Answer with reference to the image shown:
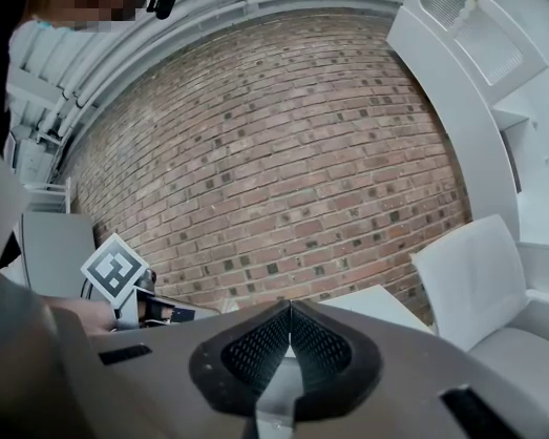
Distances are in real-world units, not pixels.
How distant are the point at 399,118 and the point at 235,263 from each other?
0.99 meters

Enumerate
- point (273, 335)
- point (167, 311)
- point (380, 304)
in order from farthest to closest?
point (380, 304) > point (167, 311) > point (273, 335)

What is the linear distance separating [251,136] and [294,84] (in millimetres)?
336

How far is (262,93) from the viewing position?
643 mm

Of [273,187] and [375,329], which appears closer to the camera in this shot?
[375,329]

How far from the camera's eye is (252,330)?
6.8 centimetres

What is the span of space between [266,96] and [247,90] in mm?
108

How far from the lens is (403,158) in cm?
53.8

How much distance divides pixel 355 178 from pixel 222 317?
64.3 centimetres

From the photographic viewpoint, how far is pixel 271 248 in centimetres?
62.0

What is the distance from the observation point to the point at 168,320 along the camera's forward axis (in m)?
0.16

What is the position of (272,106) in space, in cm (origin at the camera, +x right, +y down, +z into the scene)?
(-1.7, -50.8, 63.4)

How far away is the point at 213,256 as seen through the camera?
0.66 m

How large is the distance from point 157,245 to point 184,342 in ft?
2.84

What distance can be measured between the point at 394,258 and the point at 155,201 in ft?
3.75

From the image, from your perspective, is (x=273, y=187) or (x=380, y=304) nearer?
(x=380, y=304)

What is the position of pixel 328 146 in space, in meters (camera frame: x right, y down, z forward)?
(0.213, -0.299, 0.592)

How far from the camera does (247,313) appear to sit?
85 mm

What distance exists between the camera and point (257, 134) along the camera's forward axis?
2.098ft

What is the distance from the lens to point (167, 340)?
0.05 metres

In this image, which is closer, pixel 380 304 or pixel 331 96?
pixel 380 304

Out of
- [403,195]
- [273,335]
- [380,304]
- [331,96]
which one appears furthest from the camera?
[331,96]

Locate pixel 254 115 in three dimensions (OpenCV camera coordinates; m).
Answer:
(-0.096, -0.469, 0.645)
